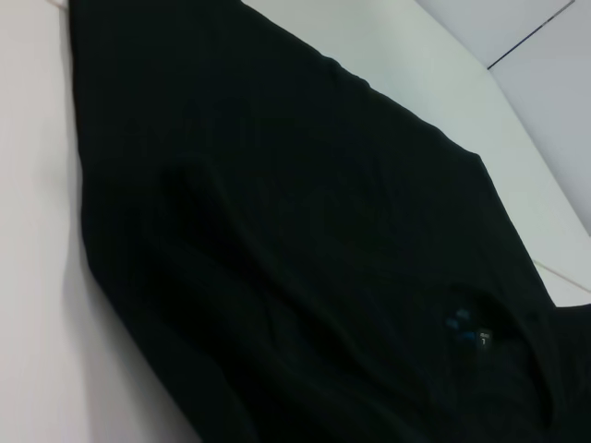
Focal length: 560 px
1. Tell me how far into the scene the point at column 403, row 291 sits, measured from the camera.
Around 35.6 centimeters.
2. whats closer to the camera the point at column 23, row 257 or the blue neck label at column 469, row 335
The point at column 23, row 257.
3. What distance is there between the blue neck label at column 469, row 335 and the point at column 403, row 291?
Around 6.9 centimeters.
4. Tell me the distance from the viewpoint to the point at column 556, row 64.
Around 102.8 centimeters.
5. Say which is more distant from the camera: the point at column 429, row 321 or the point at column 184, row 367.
The point at column 429, row 321.
